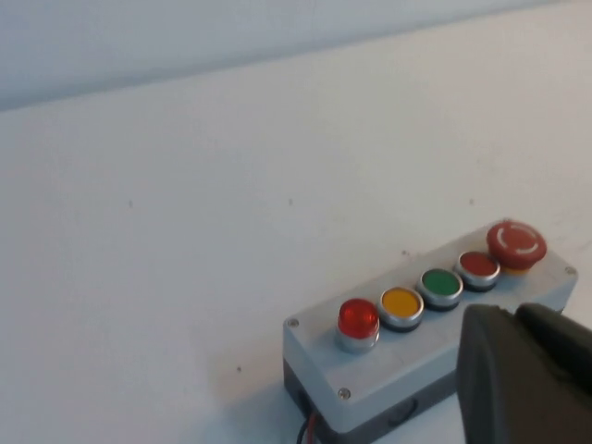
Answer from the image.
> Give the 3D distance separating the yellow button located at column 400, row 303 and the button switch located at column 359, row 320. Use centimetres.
They're about 3.1 centimetres apart.
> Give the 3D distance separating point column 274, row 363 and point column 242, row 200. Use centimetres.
They're about 18.0 centimetres apart.
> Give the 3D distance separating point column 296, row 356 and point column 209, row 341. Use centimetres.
They're about 11.3 centimetres apart.
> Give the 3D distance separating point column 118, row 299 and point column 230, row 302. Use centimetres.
They're about 9.0 centimetres apart.
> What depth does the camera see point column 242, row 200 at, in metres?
The depth is 0.534 metres.
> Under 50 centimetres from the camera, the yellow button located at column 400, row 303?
yes
